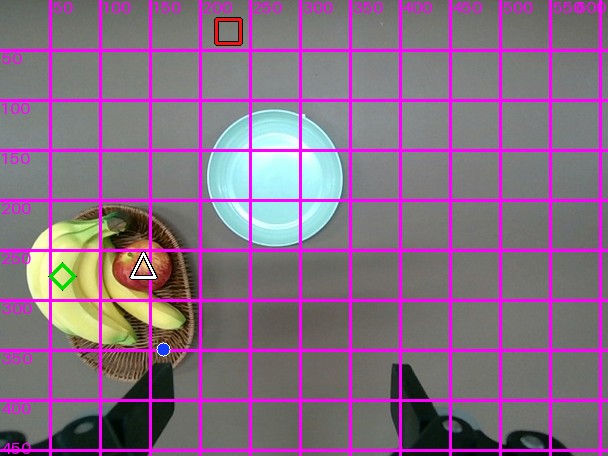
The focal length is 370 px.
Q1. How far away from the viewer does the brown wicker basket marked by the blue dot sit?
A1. 58.9cm

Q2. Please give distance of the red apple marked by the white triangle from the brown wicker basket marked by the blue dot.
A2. 15.8cm

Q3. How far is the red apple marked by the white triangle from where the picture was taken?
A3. 51.9cm

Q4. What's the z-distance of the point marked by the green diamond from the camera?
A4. 47.6cm

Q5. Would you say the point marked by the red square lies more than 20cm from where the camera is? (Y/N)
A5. Y

